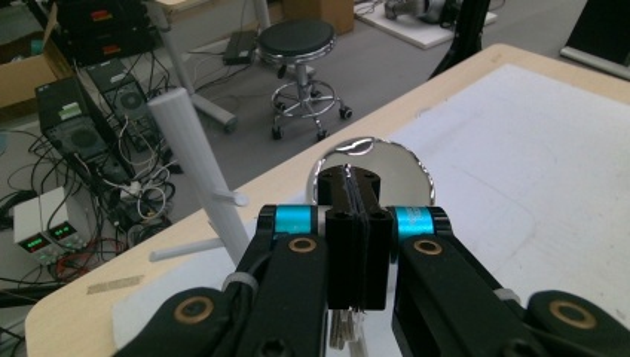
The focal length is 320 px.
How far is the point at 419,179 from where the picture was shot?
0.349 m

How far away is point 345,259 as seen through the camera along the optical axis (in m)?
0.084

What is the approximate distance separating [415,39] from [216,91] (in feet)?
4.373

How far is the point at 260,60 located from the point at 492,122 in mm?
1926

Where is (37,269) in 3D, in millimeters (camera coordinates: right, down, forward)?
(-1050, 346, 1211)

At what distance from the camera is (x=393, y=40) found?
2235 mm

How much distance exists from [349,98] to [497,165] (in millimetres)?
1396

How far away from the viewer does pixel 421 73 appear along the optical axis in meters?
1.910

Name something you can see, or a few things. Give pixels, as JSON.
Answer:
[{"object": "keys", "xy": [342, 329]}]

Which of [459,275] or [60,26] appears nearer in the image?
[459,275]

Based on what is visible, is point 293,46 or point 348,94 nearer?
point 293,46

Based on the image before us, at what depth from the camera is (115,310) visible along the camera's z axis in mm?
360

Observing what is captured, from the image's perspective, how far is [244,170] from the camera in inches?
58.23

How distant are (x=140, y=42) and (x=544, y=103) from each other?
8.866 ft

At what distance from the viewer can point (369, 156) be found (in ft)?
1.215

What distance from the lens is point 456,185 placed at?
0.444m

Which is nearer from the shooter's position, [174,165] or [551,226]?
[551,226]

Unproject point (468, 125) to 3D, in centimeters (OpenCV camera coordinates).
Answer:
(25.2, -8.6, 52.7)
